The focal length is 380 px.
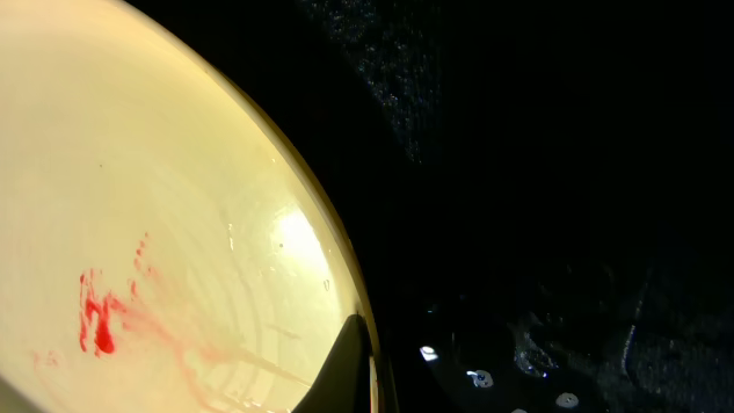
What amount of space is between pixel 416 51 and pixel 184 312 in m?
0.104

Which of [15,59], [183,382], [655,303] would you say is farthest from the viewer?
[183,382]

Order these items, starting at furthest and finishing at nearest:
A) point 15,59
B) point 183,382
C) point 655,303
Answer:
point 183,382 → point 15,59 → point 655,303

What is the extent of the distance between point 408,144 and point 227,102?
0.149 ft

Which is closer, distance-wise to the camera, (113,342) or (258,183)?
(258,183)

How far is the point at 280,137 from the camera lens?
92 mm

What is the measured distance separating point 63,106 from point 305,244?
0.269 ft

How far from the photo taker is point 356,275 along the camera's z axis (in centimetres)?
9.6

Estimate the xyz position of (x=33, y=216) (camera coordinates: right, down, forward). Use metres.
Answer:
(-0.111, 0.003, 0.123)

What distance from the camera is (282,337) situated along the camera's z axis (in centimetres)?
11.1

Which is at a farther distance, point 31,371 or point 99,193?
point 31,371

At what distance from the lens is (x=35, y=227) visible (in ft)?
0.407

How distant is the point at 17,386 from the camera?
14.9 cm

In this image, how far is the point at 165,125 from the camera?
0.329 feet

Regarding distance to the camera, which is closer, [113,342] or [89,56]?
[89,56]

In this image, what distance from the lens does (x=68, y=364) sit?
0.464 feet

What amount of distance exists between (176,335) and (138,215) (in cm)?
4.3

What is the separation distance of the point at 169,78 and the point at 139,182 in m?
0.033

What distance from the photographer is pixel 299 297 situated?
10.4 centimetres

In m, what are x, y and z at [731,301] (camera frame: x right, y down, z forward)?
(0.076, 0.020, 0.079)

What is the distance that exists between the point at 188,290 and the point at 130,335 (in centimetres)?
3.7

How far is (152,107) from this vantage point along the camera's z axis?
9.9 centimetres

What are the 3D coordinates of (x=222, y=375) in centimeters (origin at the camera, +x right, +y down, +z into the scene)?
(-4.8, 5.6, 12.4)
